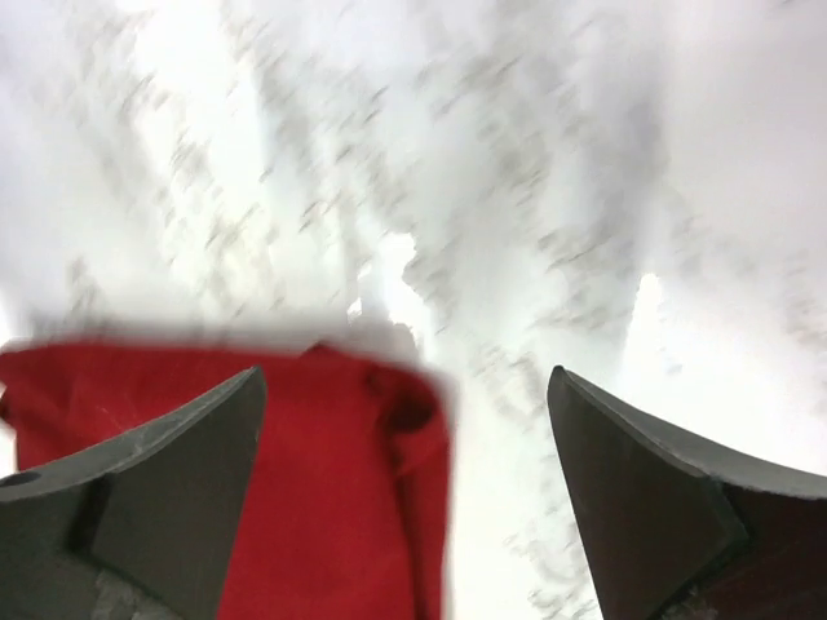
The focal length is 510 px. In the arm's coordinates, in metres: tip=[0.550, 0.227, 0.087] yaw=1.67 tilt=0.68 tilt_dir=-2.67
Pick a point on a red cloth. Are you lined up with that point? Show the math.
Red cloth: pixel (340, 541)
Where the gripper would land if lowered vertically: (450, 324)
Gap right in the image ≈ -0.051 m
Gap up in the image ≈ -0.110 m
Image right, in the arm's axes = (cos(yaw), sin(yaw)) = (cos(1.67), sin(1.67)) = (-0.099, 0.995)
Image up, in the arm's axes = (-sin(yaw), cos(yaw)) = (-0.995, -0.099)
Move = gap right × image right + gap up × image up = -0.051 × (-0.099, 0.995) + (-0.110) × (-0.995, -0.099) = (0.114, -0.040) m
Goal = tip + move = (0.550, 0.227) + (0.114, -0.040) = (0.664, 0.187) m
Distance to move = √(0.114² + (-0.040)²) = 0.121 m
Lined up (within 0.02 m)? 0.121 ≥ 0.02, so no
